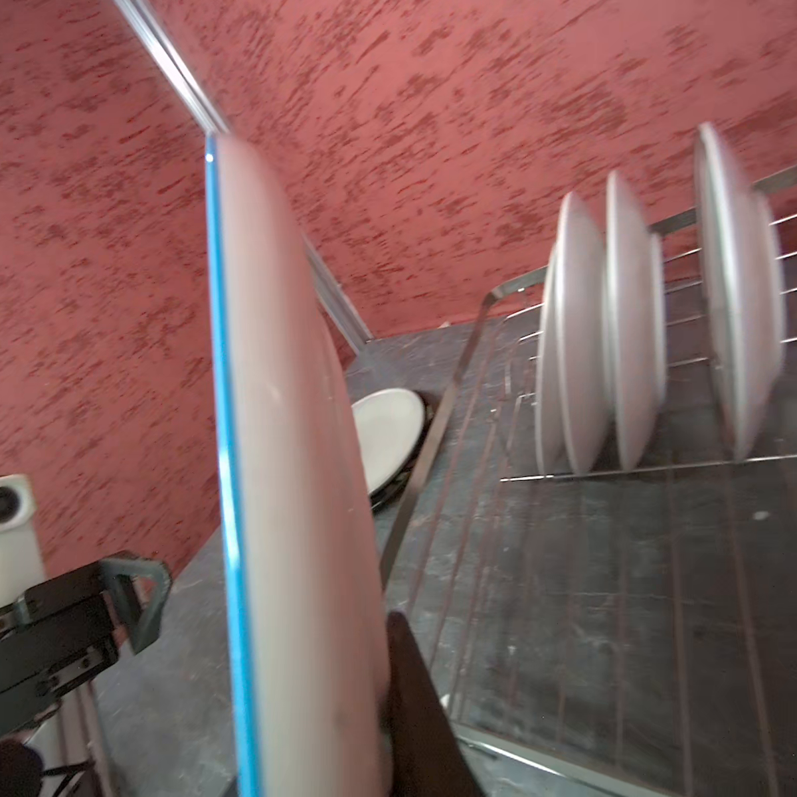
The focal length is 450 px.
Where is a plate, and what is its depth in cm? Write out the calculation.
Location: (736, 220)
Edge pixels: (732, 152), (756, 436)
Apparent size = √((756 - 732)² + (436 - 152)²) = 285 px
Physical size ≈ 14.0 cm
Distance from the camera = focal length · physical size / apparent size = 450 · 14.0 / 285 = 22.1 cm
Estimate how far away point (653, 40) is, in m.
0.401
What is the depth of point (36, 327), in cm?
65.5
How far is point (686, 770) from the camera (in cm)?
22.8
